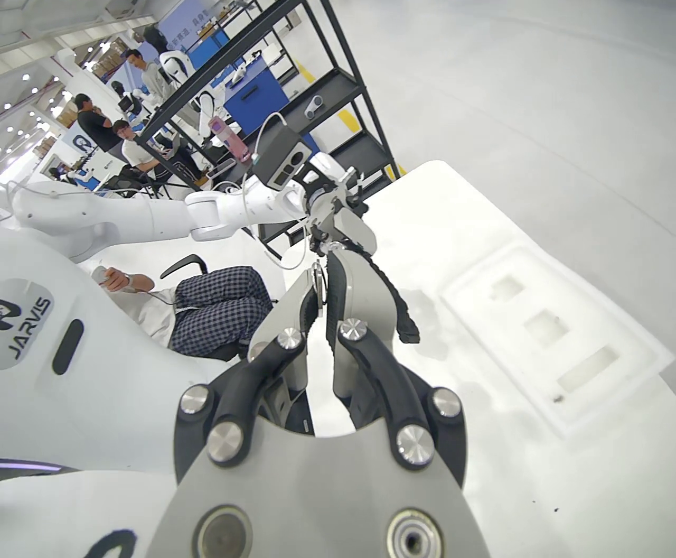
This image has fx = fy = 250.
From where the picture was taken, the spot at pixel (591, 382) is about 0.342 meters away.
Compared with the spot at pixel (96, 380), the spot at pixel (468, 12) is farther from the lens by 1.808 meters.
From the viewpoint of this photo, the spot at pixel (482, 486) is 0.371 meters away.
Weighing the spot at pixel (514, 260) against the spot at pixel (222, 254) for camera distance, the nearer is the spot at pixel (514, 260).
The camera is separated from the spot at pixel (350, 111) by 2.156 meters.
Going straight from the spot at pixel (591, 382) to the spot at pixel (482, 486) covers 0.234 meters.
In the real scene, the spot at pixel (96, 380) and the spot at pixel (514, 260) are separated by 0.711 meters, point to point.
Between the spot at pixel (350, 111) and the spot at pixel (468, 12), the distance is 1.512 meters.
